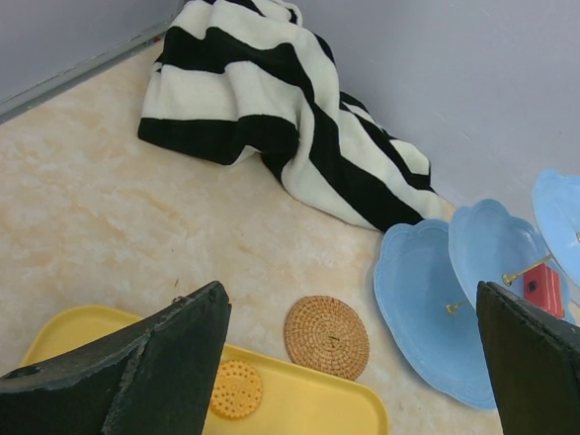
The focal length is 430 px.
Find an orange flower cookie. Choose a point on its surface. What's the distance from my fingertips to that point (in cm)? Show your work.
Where the fingertips would meet: pixel (351, 292), depth ≈ 14.9 cm
Orange flower cookie: pixel (238, 385), depth ≈ 35.9 cm
Ahead = object depth - fingertip depth = 35.9 - 14.9 = 21.0 cm
Right of the fingertips ≈ -9.5 cm
Down from the fingertips ≈ 10.5 cm
Straight-line distance = sqrt(ahead^2 + right^2 + down^2) = sqrt(21.0^2 + (-9.5)^2 + 10.5^2) = 25.3 cm
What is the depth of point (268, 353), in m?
0.41
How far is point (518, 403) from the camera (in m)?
0.11
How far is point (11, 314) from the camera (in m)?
0.32
